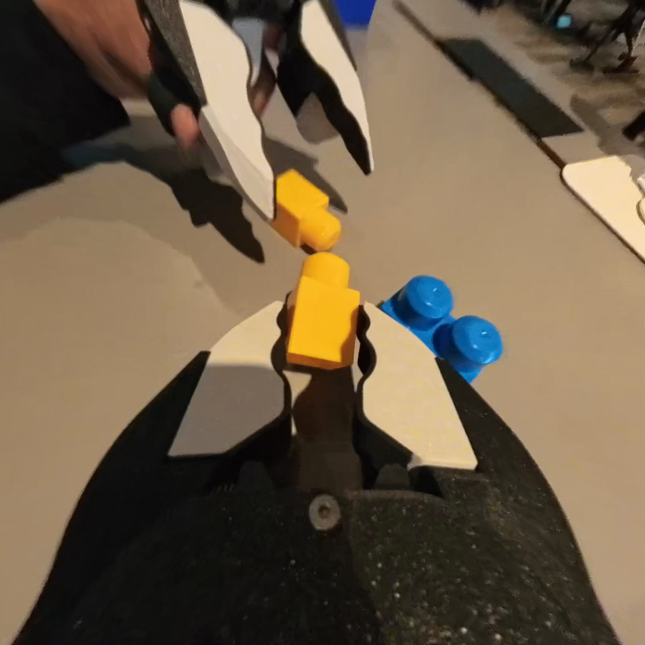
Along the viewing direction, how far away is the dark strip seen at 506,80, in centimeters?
40.3 centimeters.
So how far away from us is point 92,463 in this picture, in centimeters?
13.6 centimeters.
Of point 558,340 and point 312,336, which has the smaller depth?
Point 312,336.
